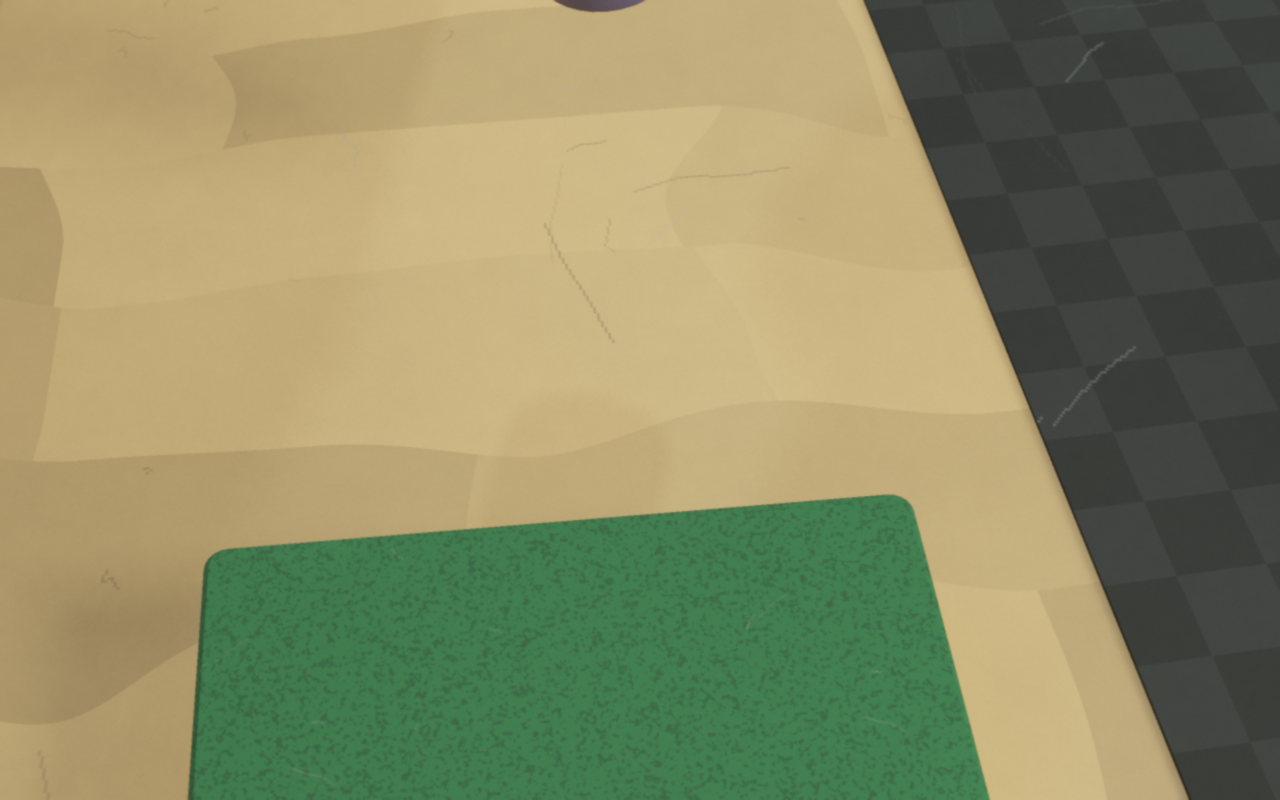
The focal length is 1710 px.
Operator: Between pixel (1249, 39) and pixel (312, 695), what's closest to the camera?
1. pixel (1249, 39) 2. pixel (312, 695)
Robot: 2. pixel (312, 695)
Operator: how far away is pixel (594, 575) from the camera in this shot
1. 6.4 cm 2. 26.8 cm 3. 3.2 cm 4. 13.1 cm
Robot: 2. 26.8 cm
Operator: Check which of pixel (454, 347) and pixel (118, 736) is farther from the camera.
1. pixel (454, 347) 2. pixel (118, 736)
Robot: 1. pixel (454, 347)
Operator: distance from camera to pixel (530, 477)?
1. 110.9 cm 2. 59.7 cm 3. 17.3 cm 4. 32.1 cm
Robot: 4. 32.1 cm
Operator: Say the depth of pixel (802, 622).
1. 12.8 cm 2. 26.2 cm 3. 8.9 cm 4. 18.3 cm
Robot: 2. 26.2 cm
